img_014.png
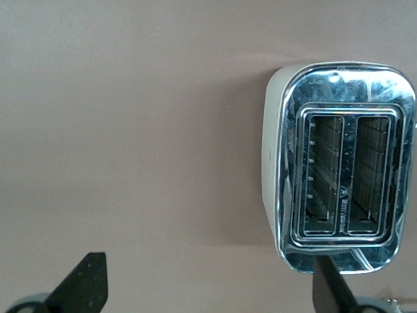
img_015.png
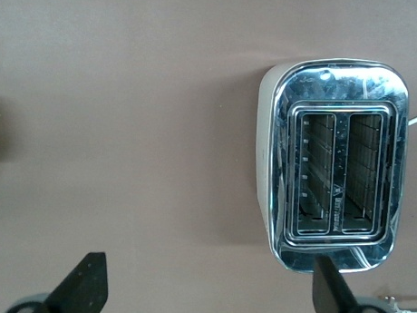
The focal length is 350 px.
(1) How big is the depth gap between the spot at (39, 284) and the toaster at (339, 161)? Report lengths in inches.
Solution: 10.1
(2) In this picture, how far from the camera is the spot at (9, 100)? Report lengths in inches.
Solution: 21.9
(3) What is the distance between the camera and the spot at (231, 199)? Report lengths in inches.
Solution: 22.9
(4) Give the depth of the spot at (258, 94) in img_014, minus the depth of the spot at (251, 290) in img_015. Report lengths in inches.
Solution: -3.3
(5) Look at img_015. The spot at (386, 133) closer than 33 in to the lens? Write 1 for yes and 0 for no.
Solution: 1
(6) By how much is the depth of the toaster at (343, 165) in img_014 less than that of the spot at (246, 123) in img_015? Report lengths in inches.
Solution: 6.7
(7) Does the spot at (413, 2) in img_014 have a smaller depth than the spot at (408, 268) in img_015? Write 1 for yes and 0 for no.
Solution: 1
